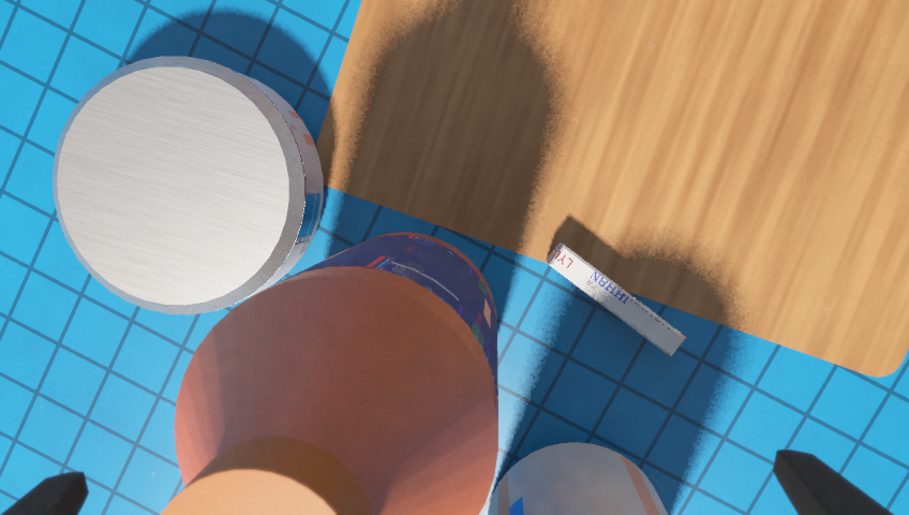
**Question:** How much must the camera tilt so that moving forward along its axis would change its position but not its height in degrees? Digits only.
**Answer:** 83

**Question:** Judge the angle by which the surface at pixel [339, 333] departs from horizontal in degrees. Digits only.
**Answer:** 59

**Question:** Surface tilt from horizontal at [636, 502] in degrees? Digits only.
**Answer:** 90

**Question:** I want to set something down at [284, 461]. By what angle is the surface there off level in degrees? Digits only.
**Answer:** 90

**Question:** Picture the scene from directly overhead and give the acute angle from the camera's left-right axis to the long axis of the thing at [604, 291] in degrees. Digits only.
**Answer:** 37

